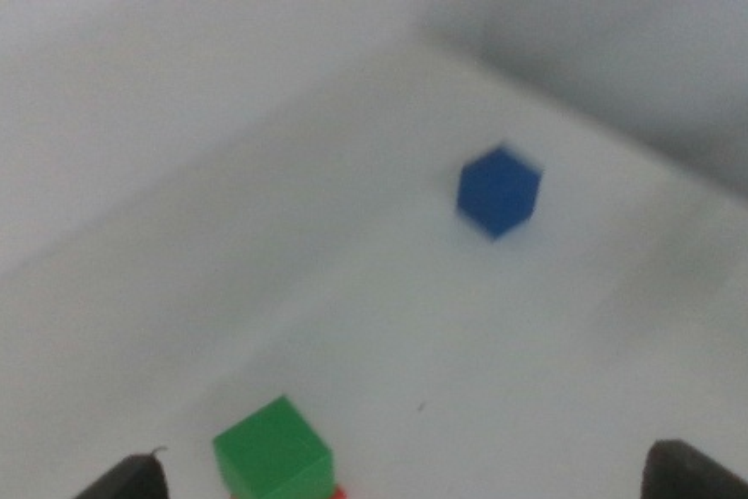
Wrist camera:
[request] Could you tell me how far to the left or right the green cube is from the fingers? Give it in cm. No need to be exact. Return JSON. Positive means left.
[reply] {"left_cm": 6}
[request] From the tips of the fingers, how far forward along the approach axis is the green cube? Give it in cm. No need to be exact. Return JSON.
[reply] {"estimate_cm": 27}
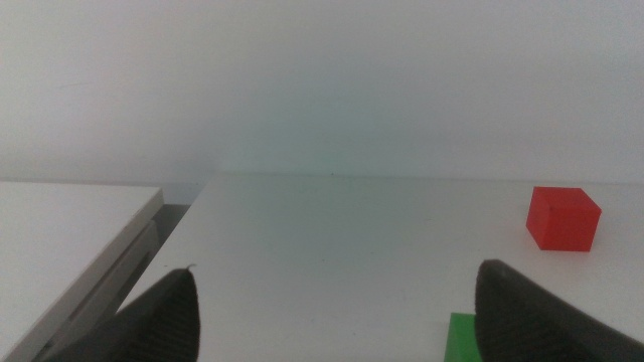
[request] Could you tell me how far to the left or right the green cube is from the fingers? Give it in cm. No need to be exact. Return JSON. Use signs: + is left.
[reply] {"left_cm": -9}
[request] From the tips of the fingers, how far forward along the approach axis is the green cube? Give it in cm. No need to be exact. Return JSON.
[reply] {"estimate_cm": 13}
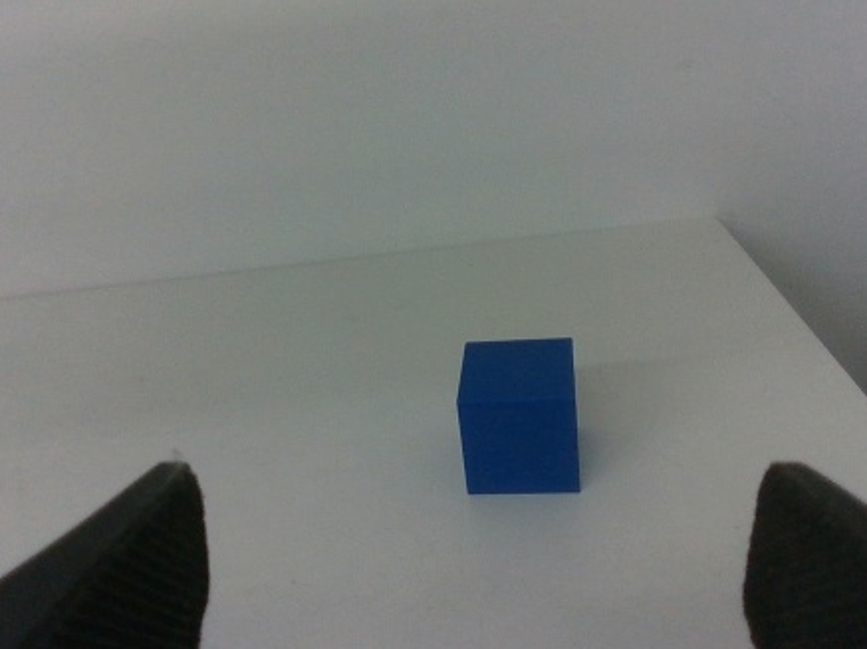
[request] Could you tell me how far to the left or right the blue cube is from the fingers? Give it in cm. No need to be exact. Return JSON. Positive means left.
[reply] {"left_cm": -3}
[request] From the tips of the fingers, how far forward along the approach axis is the blue cube? Give it in cm. No need to be exact. Return JSON.
[reply] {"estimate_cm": 23}
